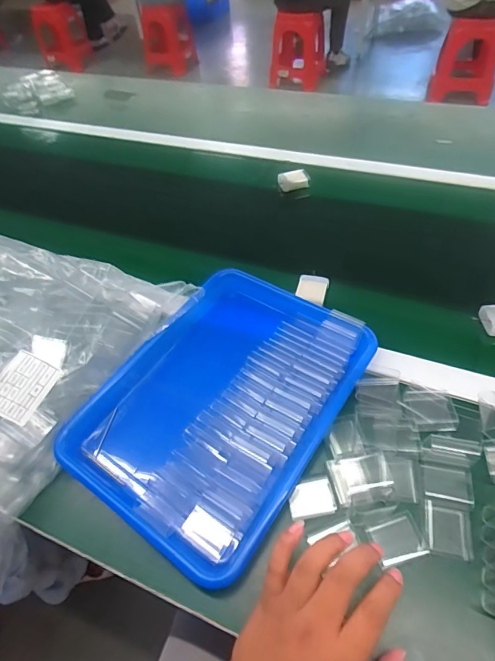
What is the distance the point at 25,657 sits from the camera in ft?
2.97

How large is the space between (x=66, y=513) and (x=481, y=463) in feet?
1.40

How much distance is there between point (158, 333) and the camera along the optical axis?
512 mm

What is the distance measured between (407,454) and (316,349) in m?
0.15

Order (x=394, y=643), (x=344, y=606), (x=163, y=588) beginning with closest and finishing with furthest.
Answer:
(x=344, y=606) → (x=394, y=643) → (x=163, y=588)

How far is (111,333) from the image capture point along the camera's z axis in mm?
488

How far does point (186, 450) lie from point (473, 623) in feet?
0.96

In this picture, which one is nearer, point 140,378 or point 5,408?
point 5,408

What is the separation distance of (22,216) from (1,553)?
52.88 inches

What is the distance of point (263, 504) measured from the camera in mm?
396

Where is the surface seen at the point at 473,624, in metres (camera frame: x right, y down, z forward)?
(0.189, 0.245, 0.340)

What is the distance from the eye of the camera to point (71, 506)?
42.8 centimetres

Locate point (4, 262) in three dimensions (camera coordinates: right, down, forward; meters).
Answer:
(-0.307, -0.086, 0.513)

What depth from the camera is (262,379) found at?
465 mm

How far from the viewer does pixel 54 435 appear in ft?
1.43

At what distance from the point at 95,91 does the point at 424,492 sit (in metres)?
1.22

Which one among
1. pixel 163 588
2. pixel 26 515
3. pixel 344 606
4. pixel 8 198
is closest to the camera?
pixel 344 606

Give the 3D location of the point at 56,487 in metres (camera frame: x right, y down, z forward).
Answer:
(-0.206, 0.169, 0.439)

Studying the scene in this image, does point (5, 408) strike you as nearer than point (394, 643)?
No

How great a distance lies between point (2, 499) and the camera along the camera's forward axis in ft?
1.34

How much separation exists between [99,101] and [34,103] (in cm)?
16.2

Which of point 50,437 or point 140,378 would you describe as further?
point 140,378

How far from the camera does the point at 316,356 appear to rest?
484 millimetres
